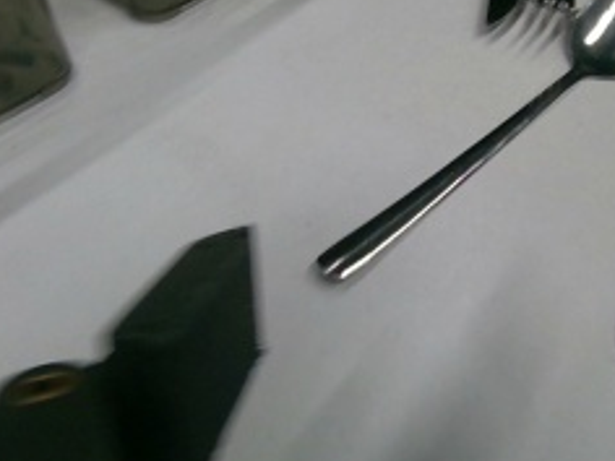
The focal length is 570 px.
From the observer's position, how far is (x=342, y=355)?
0.449ft

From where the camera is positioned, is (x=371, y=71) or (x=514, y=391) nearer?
(x=514, y=391)

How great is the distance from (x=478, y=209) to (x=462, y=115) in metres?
0.040

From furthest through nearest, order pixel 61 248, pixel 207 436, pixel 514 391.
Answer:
pixel 61 248, pixel 514 391, pixel 207 436

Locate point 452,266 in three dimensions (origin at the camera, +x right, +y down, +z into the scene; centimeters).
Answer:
(4.0, 1.0, 15.2)

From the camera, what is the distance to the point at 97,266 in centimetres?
15.2

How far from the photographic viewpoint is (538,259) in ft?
0.502

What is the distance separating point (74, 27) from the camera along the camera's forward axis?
21.0 cm

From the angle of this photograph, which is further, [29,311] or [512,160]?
[512,160]

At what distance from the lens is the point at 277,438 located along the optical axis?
0.413 ft

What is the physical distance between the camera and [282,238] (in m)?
0.157

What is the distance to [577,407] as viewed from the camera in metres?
0.128

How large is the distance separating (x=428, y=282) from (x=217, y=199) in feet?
0.210

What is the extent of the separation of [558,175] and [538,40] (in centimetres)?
7.3

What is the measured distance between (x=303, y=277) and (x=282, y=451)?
44mm

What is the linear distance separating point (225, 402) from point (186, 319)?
0.056 feet

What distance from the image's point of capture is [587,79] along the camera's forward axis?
0.654ft

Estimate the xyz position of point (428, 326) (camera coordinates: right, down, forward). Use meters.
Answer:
(0.031, 0.025, 0.141)

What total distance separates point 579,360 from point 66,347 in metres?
0.124

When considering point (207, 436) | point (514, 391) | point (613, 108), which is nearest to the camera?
point (207, 436)

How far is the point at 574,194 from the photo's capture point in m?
0.167

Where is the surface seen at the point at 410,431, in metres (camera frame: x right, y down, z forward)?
(0.023, 0.045, 0.126)
